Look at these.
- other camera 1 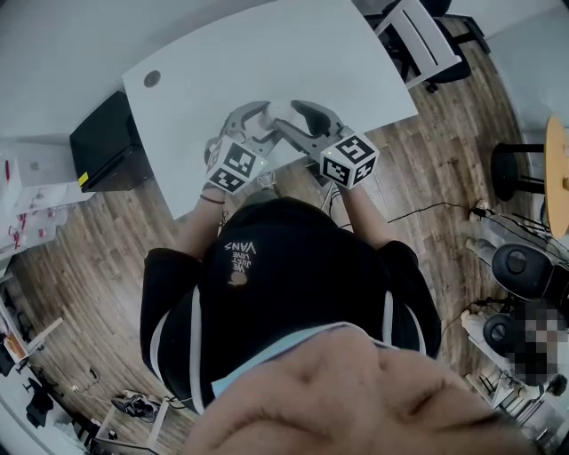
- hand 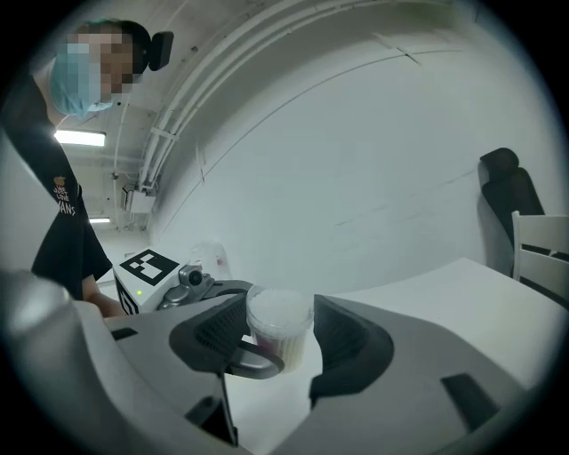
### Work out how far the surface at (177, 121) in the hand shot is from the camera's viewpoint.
1.063 metres

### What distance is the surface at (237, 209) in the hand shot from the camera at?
1.181 metres

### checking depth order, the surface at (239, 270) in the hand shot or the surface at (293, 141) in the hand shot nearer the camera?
The surface at (293, 141) in the hand shot

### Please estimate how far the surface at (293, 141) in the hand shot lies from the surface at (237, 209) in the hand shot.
0.732 metres

